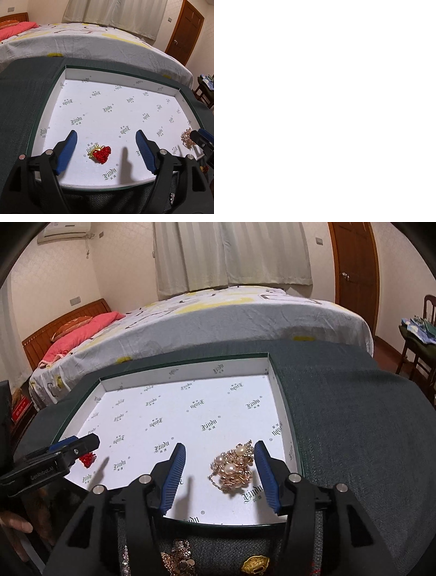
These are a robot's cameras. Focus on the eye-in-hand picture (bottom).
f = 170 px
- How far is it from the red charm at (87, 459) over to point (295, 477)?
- 23.2 cm
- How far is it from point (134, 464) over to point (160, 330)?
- 41.1 cm
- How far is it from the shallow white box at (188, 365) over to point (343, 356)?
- 32.4 cm
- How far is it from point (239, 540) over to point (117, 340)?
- 62.3 cm
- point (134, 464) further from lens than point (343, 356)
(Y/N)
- N
